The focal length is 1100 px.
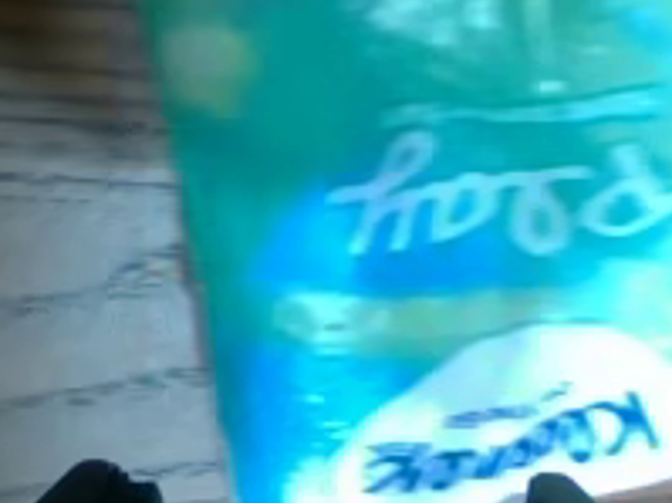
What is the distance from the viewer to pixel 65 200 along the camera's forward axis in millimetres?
117

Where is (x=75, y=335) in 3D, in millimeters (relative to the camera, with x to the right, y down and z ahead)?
(-30, 10, 128)

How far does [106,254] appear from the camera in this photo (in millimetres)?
122

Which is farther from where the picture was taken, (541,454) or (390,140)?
(541,454)

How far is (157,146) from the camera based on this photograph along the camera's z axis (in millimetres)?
115

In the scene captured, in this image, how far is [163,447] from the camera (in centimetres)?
14.0

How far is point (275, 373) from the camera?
9.9 centimetres

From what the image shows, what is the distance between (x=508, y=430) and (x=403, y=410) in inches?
0.41

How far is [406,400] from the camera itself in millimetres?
100

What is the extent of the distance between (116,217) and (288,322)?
33 millimetres

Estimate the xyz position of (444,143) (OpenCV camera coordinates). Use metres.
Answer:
(0.008, -0.008, 0.085)

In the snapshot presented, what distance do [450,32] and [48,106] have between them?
48 mm

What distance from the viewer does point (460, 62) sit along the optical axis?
0.266 feet

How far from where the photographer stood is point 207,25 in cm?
8.1

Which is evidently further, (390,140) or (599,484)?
(599,484)

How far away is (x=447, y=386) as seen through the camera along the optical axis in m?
0.099

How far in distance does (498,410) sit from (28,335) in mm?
56

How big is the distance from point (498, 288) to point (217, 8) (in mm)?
34

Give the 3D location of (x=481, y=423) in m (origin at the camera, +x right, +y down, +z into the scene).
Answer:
(0.013, 0.015, 0.102)

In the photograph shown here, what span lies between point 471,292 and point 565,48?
2.3 centimetres
